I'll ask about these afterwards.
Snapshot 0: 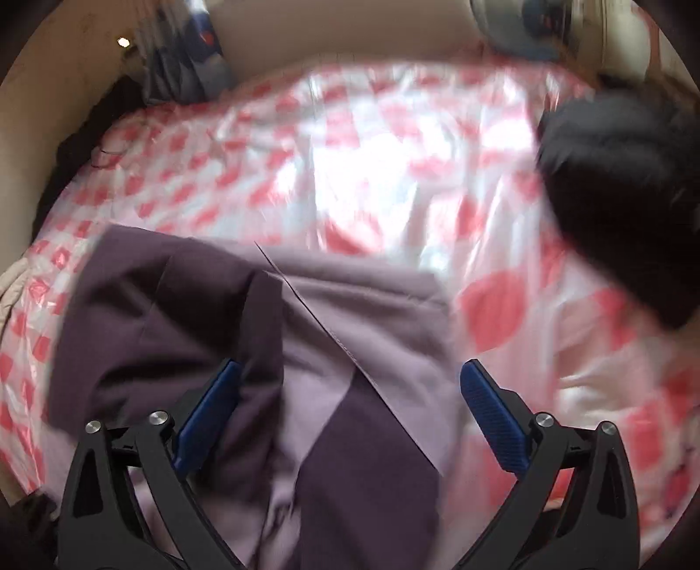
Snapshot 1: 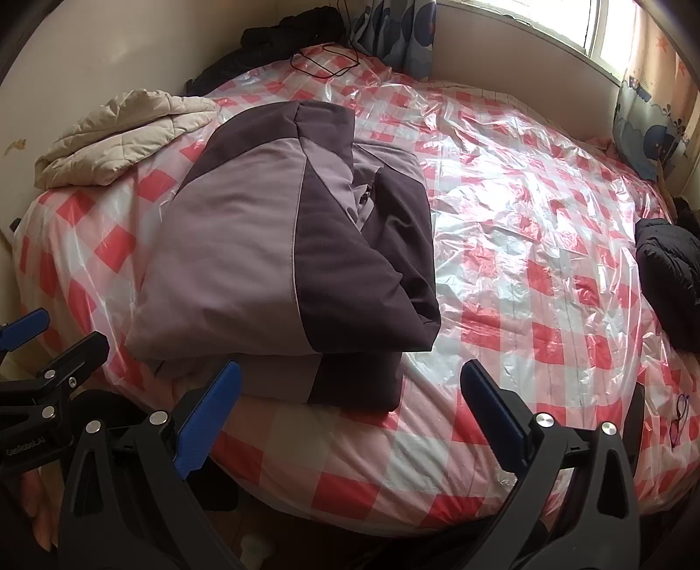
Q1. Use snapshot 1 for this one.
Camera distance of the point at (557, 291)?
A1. 33 centimetres or so.

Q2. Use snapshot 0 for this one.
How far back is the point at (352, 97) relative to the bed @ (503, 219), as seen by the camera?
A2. About 26 centimetres.

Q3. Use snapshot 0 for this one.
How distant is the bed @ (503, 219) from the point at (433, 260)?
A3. 9 centimetres

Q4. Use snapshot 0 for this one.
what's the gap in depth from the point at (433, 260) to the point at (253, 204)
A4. by 12 centimetres

